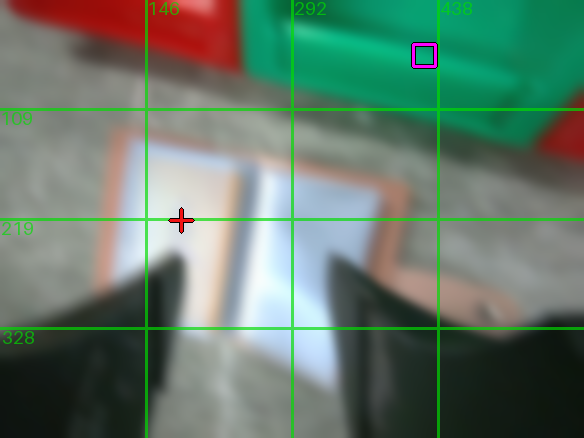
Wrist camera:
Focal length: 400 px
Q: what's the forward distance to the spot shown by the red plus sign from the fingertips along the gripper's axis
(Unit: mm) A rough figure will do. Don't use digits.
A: forty-nine millimetres
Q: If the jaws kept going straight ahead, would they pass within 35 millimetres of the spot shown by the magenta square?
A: nope
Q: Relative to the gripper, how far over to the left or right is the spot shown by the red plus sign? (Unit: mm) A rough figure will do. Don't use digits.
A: left forty-one millimetres
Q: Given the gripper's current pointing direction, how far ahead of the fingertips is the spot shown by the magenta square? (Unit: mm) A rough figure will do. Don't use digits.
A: fifty-six millimetres
